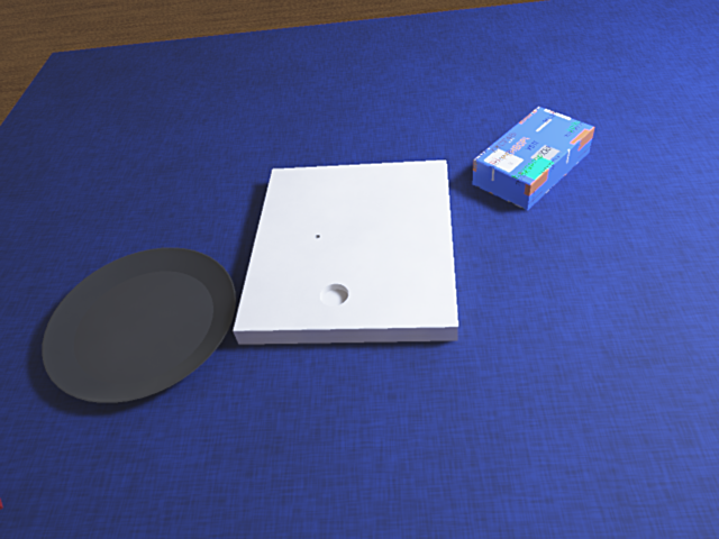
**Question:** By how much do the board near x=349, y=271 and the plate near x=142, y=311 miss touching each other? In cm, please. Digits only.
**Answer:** 0.5

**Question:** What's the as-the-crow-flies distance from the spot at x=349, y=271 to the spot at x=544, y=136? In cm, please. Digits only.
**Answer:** 21.2

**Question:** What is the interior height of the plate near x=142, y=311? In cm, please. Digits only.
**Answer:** 0.8

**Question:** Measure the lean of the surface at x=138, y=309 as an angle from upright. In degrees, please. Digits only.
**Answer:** 90

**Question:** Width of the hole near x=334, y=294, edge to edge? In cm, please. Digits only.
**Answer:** 2.1

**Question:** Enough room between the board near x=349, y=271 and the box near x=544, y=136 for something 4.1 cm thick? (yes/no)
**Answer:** no

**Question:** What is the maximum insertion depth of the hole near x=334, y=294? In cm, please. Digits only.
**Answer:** 0.7

